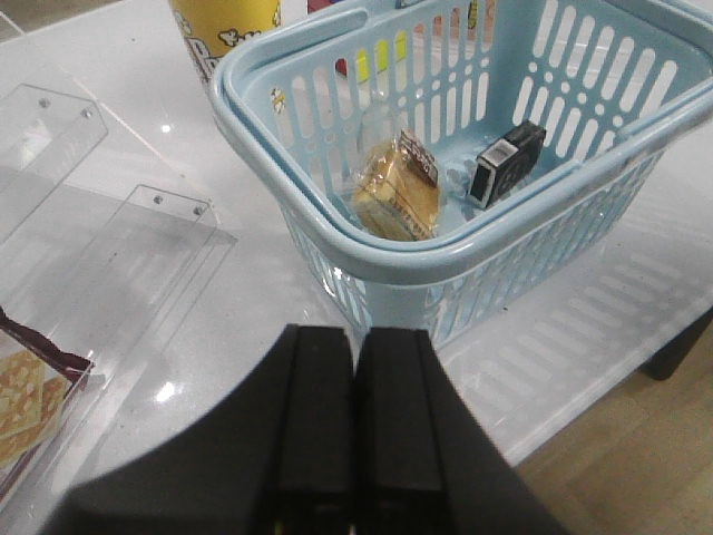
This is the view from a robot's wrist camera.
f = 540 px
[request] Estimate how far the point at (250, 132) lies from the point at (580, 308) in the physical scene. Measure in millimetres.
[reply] 300 millimetres
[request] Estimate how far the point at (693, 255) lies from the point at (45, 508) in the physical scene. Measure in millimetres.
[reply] 542 millimetres
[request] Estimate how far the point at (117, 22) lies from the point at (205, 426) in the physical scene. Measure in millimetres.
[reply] 829 millimetres
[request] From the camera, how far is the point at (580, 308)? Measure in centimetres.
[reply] 45.0 centimetres
